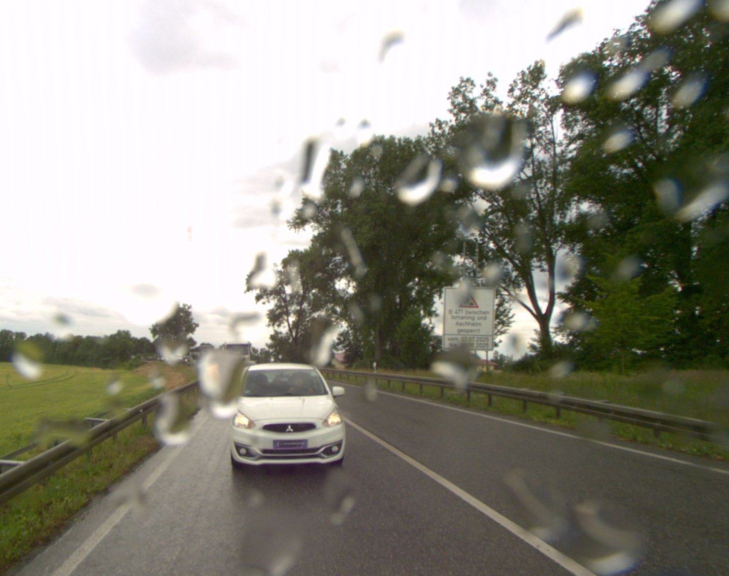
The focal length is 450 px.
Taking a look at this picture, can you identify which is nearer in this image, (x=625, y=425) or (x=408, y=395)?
(x=625, y=425)

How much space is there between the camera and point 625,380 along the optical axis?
20.4 m

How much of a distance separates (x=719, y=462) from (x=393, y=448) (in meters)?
4.65

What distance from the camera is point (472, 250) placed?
54469 mm

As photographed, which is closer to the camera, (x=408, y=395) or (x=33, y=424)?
(x=33, y=424)

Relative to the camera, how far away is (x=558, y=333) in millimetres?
55285

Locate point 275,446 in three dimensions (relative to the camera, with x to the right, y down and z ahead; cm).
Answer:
(-115, 200, 547)

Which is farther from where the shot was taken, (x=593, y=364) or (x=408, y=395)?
(x=593, y=364)

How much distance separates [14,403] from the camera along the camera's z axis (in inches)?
890

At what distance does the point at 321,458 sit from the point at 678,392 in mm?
14280

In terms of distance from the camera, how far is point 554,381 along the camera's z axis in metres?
24.7

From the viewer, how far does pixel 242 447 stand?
5434mm

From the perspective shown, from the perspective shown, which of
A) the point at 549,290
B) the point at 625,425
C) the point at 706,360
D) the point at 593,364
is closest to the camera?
the point at 625,425

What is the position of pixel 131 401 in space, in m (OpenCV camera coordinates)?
(-13.20, 6.24, 22.97)

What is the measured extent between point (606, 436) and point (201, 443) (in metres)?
7.90

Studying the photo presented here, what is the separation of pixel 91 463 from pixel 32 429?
9568 mm

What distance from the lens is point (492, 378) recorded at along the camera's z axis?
30.9 m

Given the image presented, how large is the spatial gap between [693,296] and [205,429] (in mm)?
37882

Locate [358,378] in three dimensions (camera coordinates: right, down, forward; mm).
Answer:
(-623, 6281, 31403)

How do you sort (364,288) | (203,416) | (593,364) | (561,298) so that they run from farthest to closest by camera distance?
(561,298), (364,288), (593,364), (203,416)

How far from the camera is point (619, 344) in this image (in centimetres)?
2229

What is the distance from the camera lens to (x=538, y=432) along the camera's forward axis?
405 inches

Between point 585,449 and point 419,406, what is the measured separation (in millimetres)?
7086
